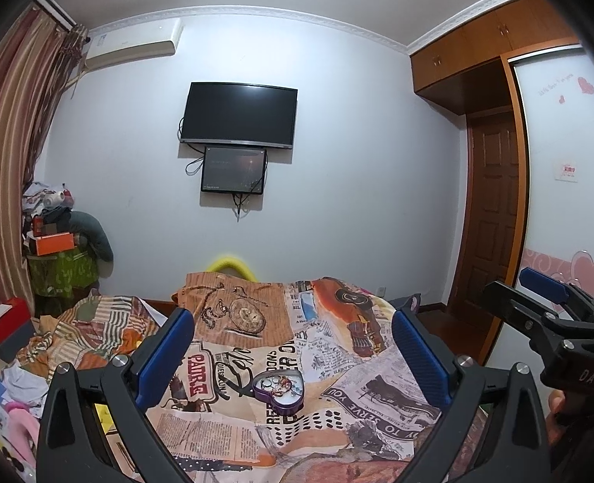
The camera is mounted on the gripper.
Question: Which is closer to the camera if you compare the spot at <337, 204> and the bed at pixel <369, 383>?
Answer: The bed at pixel <369, 383>

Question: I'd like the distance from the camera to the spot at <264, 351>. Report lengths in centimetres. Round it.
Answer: Around 57 centimetres

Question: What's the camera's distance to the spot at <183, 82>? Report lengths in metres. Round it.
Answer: Around 1.26 metres

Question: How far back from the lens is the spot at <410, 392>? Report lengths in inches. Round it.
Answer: Around 15 inches

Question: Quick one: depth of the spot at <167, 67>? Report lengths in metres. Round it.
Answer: Around 1.19 metres

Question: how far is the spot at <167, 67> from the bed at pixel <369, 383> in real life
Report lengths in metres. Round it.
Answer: Around 2.06 metres

